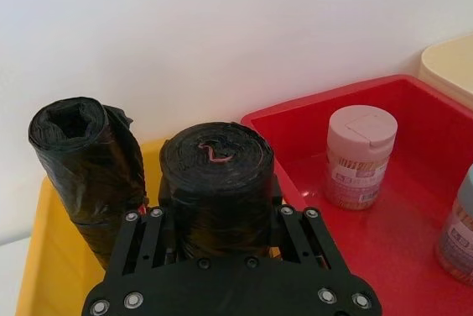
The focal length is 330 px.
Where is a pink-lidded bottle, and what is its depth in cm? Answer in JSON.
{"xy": [362, 131], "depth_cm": 25.9}
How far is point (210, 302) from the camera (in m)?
0.10
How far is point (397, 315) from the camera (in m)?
0.23
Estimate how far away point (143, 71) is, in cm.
27.5
